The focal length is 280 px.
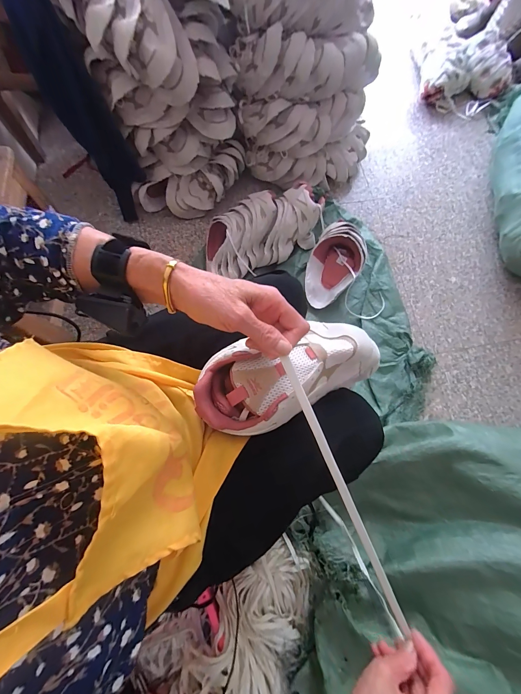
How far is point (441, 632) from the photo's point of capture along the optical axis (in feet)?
1.822

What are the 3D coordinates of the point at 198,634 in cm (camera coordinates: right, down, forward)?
(-12.8, 59.6, 58.1)

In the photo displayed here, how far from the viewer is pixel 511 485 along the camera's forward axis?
554 mm

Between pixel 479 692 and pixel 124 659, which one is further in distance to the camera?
pixel 479 692

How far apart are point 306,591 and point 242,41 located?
139.8cm

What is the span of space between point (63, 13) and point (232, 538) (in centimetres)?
103.5

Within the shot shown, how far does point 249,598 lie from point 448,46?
220.3cm

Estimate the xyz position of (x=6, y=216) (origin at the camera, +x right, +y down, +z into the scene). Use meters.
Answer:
(-0.240, -0.123, 0.264)

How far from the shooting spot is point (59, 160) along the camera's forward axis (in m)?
1.090

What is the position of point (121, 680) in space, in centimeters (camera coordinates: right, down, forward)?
(-10.8, 25.9, 21.7)

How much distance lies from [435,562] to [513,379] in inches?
25.34

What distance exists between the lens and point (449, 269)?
100.8cm

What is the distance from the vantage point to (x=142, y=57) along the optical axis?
0.622m

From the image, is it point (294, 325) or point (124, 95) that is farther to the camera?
point (124, 95)

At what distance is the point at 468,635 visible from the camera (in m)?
0.538

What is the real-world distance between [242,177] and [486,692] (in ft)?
4.708

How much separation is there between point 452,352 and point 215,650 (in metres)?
0.971

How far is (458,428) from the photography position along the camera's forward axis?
63.3 centimetres

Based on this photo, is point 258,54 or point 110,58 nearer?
point 110,58

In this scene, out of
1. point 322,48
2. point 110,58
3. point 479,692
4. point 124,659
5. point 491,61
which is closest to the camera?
point 124,659

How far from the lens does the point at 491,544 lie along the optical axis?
0.551 meters

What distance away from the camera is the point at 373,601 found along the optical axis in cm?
52.2

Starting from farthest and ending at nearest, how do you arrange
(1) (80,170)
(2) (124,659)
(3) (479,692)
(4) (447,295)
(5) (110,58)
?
(1) (80,170) → (4) (447,295) → (5) (110,58) → (3) (479,692) → (2) (124,659)
